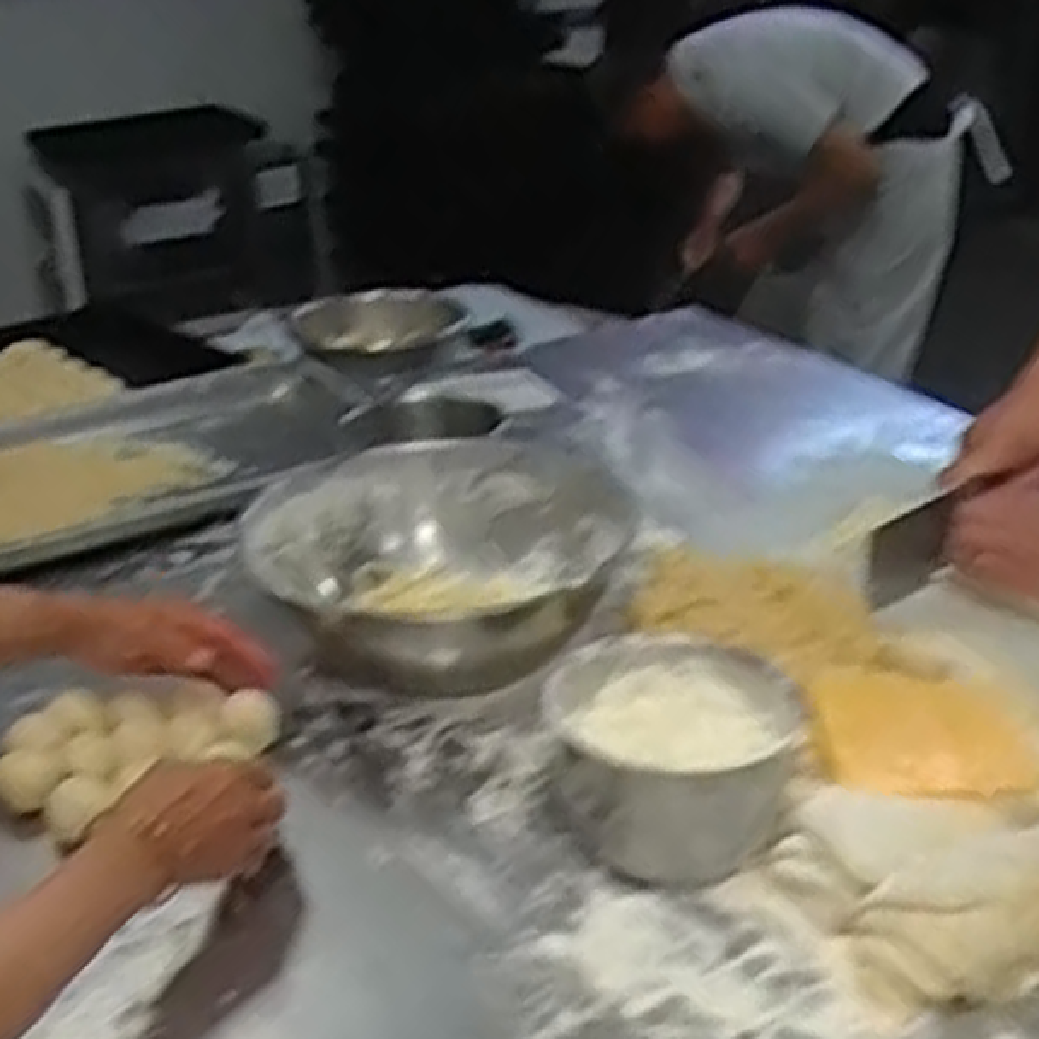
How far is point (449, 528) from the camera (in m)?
1.056
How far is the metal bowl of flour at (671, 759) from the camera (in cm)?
84.8
